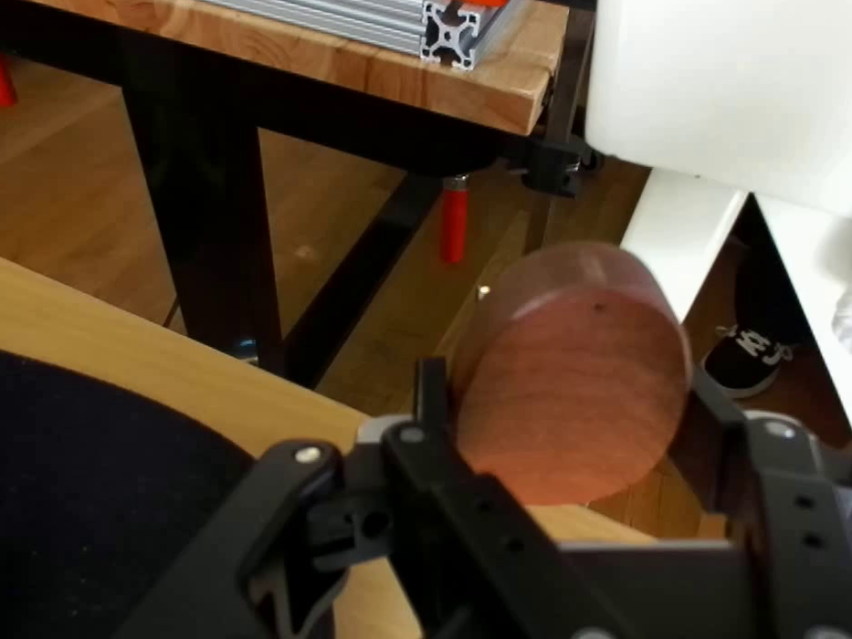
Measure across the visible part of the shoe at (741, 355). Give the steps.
True size: about 12.6 cm
Edge pixels: (721, 338), (771, 382)
Size in the image = sqrt((771 - 721)^2 + (382 - 338)^2) = 67 px
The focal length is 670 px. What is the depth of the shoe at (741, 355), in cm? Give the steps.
Depth = focal length * true size / size in the image = 670 * 12.6 / 67 = 126.0 cm
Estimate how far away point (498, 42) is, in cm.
47.3
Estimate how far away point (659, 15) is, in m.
0.192
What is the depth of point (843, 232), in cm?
21.8
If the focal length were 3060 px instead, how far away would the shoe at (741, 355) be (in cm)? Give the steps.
Depth = focal length * true size / size in the image = 3060 * 12.6 / 67 = 575.5 cm
